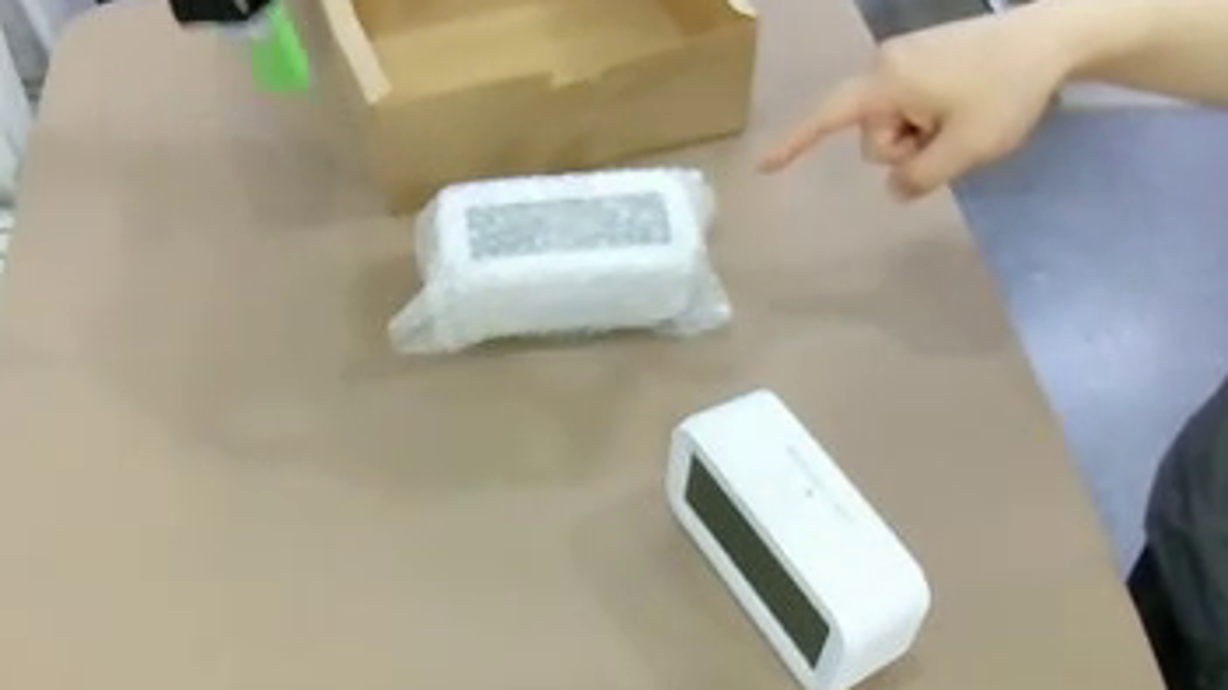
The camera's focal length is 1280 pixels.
**How far does the bubble-wrapped clock at (565, 257) extend at its longest, in inches? Return JSON.**
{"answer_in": 6.0}

**camera to the open brown cardboard box at (526, 19) distance pls
Measure in inches. Return JSON.**
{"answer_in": 34.4}

**Which one is closer up, the bare white clock at (799, 537) or the bubble-wrapped clock at (565, 257)? Return JSON.**
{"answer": "bare white clock"}

**is the bubble-wrapped clock at (565, 257) thinner than 2 in across
Return JSON.**
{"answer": false}

